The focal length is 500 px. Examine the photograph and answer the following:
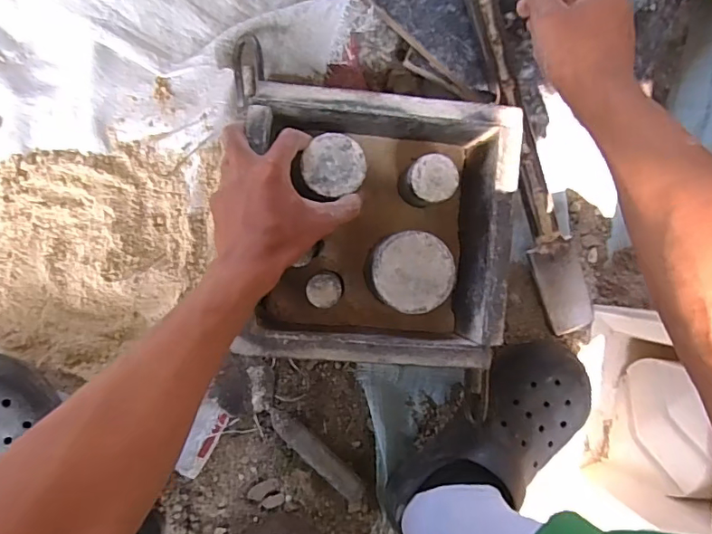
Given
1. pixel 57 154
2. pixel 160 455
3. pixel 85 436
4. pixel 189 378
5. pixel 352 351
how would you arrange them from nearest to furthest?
1. pixel 85 436
2. pixel 160 455
3. pixel 189 378
4. pixel 352 351
5. pixel 57 154

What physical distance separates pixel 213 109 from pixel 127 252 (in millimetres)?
173

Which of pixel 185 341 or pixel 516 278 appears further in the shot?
pixel 516 278

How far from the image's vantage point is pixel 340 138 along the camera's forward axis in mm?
442

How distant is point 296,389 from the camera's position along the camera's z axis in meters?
0.568

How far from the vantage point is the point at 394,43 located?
0.578 m

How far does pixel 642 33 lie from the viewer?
1.833 feet

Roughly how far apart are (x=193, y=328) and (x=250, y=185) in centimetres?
13.4

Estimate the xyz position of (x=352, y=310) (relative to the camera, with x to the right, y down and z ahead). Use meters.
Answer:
(-0.004, 0.045, 0.522)

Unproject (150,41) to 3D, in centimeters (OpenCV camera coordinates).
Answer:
(-21.2, -23.3, 51.3)

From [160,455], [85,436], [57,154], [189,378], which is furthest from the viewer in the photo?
[57,154]

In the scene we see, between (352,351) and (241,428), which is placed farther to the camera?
(241,428)

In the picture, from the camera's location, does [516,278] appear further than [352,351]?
Yes

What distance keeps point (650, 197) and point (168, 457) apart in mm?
310

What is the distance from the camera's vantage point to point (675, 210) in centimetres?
27.2

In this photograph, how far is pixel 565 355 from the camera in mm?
526

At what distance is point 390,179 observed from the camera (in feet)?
1.723

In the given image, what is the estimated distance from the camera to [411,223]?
53.3 centimetres

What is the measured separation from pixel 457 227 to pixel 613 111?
22.5cm

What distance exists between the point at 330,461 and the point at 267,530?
0.098 metres

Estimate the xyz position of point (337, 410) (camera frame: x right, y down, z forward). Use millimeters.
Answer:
(-22, 165, 578)

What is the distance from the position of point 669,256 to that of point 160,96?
0.487 m

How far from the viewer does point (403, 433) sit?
0.582m
